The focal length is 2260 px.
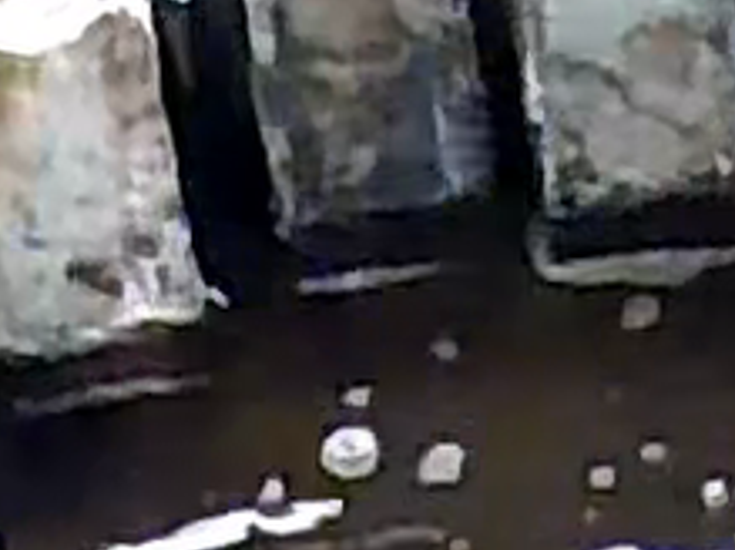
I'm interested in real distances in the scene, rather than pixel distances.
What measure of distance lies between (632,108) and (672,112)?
1.1 centimetres

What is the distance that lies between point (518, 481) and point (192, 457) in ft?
0.286

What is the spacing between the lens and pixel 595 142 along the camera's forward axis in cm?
59.4

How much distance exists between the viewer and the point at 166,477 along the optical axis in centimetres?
60.3

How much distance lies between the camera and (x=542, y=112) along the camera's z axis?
60.0cm

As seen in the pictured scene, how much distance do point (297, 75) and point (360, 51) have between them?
1.8 centimetres

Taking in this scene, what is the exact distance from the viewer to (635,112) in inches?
23.34

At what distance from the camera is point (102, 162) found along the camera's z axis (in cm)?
59.9

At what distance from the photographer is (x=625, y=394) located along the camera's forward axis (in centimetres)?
59.5

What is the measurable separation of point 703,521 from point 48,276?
0.590ft

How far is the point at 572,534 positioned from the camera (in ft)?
1.885

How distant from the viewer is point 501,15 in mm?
611

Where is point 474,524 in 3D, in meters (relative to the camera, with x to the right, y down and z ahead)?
(0.027, 0.064, 0.580)

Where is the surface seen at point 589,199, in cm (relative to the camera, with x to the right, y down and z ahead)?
(5.8, -2.0, 59.6)

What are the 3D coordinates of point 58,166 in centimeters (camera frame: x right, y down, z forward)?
(-7.9, -2.8, 59.9)

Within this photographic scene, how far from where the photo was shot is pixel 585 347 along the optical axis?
604 mm
